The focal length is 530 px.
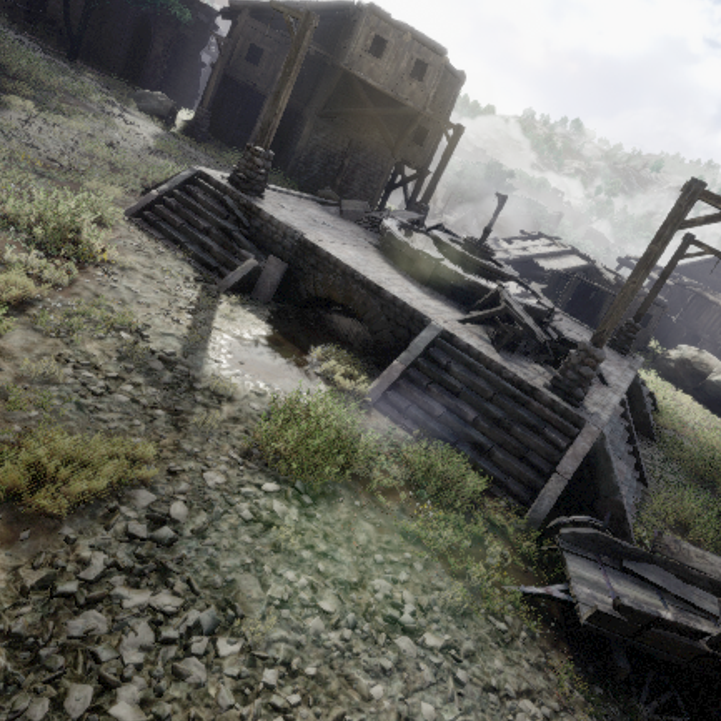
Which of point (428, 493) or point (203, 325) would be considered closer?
point (428, 493)

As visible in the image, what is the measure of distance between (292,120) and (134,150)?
1454 cm

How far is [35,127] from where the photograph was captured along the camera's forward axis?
17.1 meters

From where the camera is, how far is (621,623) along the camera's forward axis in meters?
6.24

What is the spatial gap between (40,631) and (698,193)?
10894 mm

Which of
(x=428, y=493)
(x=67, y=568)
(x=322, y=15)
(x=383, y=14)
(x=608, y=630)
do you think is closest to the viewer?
(x=67, y=568)

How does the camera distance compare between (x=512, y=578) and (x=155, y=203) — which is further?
(x=155, y=203)

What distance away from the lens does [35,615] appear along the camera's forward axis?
469 cm

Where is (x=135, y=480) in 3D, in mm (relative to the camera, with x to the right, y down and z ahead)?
(-2381, 1266, 6170)

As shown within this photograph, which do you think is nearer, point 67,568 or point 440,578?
point 67,568

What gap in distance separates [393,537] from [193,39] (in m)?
39.5

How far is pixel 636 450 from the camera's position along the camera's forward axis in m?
12.6

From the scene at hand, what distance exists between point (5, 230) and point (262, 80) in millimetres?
22782

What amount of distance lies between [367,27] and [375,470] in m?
24.1

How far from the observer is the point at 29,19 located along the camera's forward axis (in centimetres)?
3257

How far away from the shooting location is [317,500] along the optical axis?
7253mm

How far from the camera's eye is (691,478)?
1461 centimetres

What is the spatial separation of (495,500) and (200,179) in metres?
11.0

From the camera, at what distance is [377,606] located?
6.10 m

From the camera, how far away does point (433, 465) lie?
927 centimetres

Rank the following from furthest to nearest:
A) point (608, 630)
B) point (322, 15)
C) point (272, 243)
point (322, 15), point (272, 243), point (608, 630)

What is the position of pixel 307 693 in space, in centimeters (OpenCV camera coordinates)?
(-43, 290, 496)

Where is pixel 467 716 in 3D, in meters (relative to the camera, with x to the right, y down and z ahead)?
(1.07, 3.45, 5.35)
